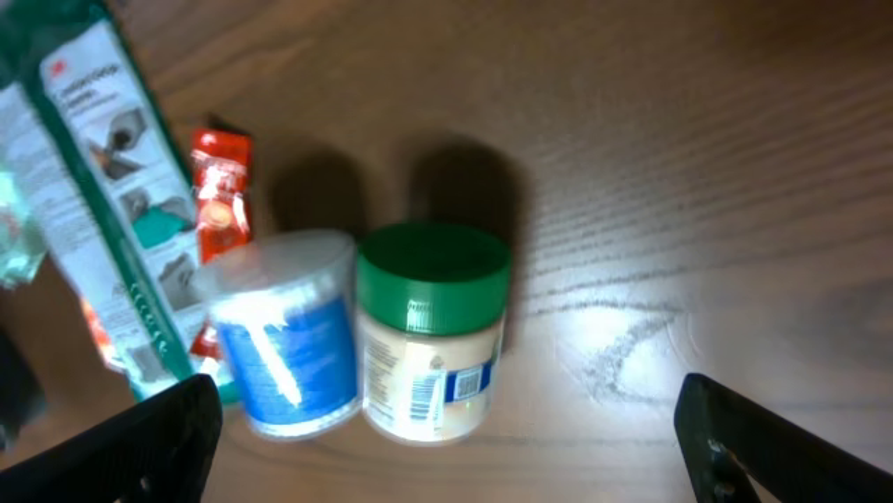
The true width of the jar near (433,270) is 5.9 cm.
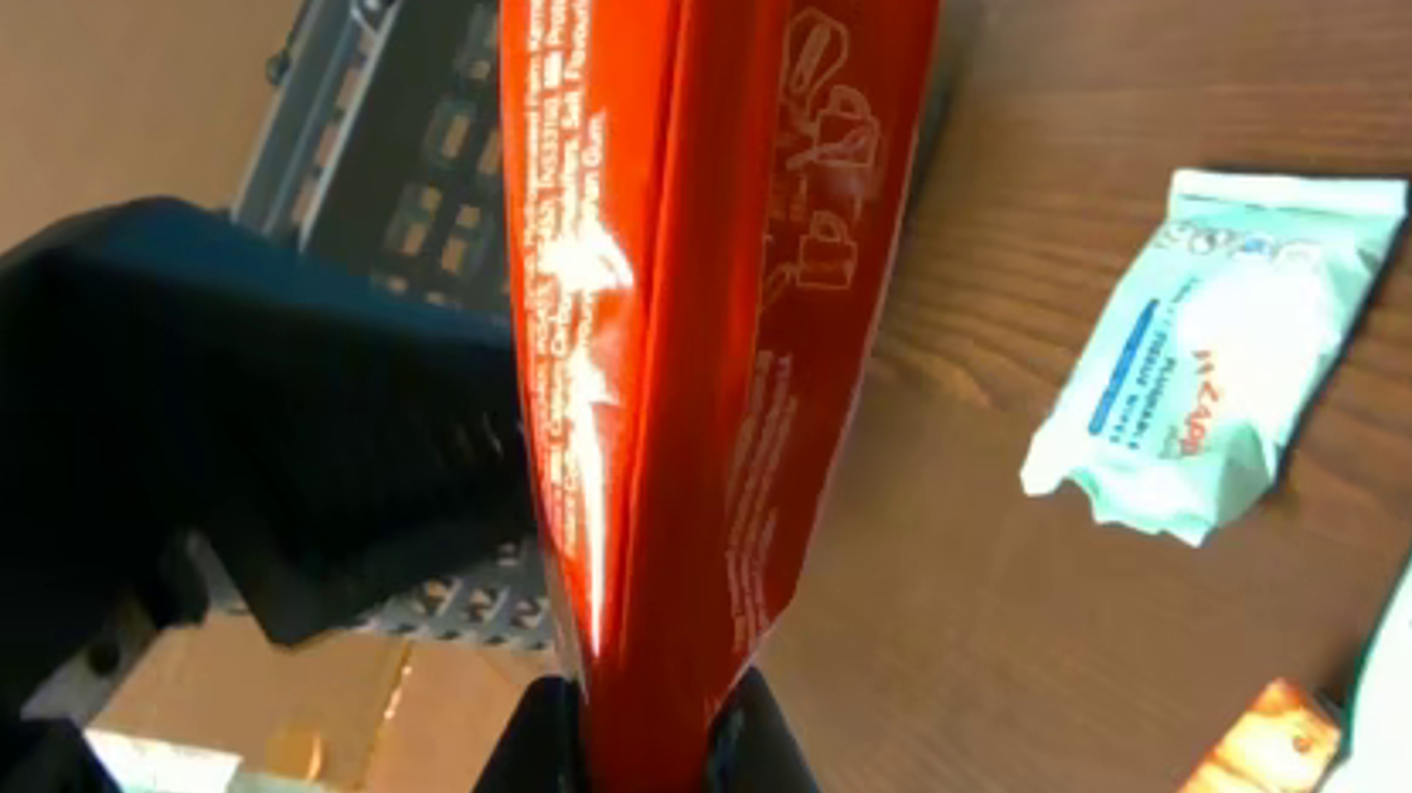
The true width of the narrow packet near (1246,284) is 6.6 cm.
